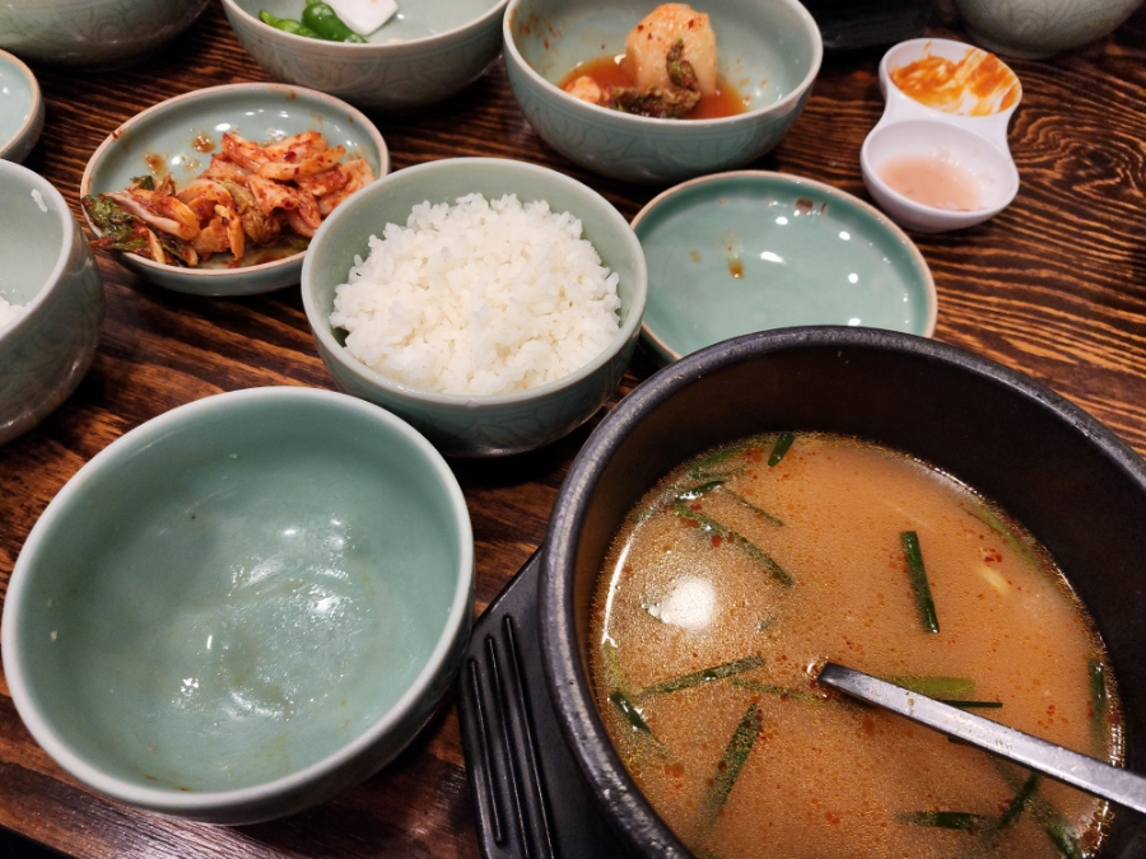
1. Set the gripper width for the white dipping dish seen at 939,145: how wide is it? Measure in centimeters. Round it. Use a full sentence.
The width across the white dipping dish seen at 939,145 works out to 7 centimeters.
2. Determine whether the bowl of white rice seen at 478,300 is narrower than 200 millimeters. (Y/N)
Y
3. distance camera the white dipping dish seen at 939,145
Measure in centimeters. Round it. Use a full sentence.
Measured from the camera, the white dipping dish seen at 939,145 is 38 centimeters away.
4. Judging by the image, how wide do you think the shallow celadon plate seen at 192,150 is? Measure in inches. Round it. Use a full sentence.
Edge to edge, the shallow celadon plate seen at 192,150 spans 5 inches.
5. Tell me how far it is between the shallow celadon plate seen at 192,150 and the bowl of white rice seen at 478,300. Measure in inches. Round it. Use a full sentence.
Measured point to point, the shallow celadon plate seen at 192,150 and the bowl of white rice seen at 478,300 are 6 inches apart.
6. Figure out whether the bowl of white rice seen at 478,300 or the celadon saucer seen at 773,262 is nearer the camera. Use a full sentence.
Of the celadon saucer seen at 773,262 and the bowl of white rice seen at 478,300, nearest the camera position is the bowl of white rice.
